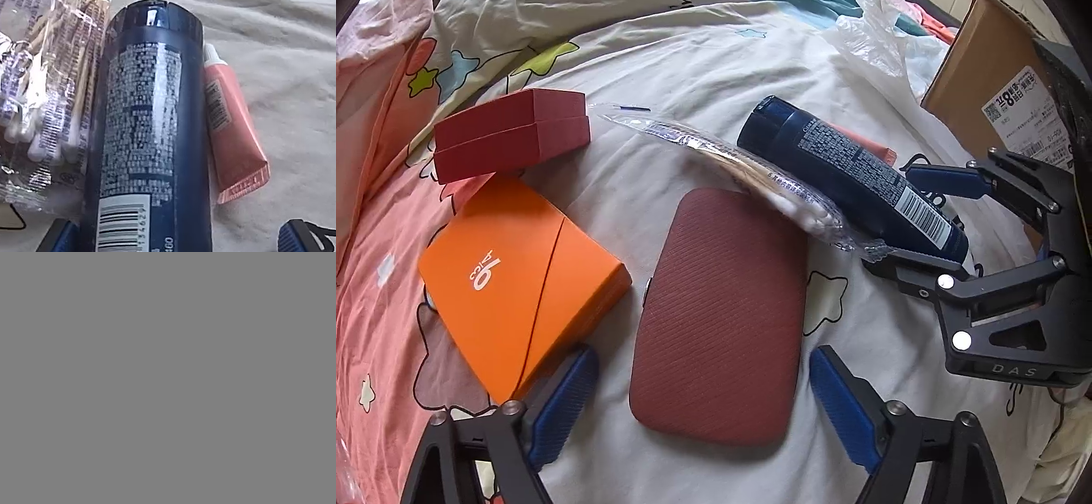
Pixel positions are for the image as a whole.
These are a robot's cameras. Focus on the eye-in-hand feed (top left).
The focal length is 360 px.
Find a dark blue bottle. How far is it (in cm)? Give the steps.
Position in the image: (153, 157)
Edges: (84, 185), (210, 185)
Apparent size = 210 − 84 = 126 px
Real size ≈ 3.9 cm
Depth = focal length × real size ÷ apparent size = 360 × 3.9 ÷ 126 = 11.1 cm
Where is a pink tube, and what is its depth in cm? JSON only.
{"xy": [229, 121], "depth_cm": 12.8}
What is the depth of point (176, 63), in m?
0.124
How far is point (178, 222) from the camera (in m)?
0.096
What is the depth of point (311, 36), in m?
0.176
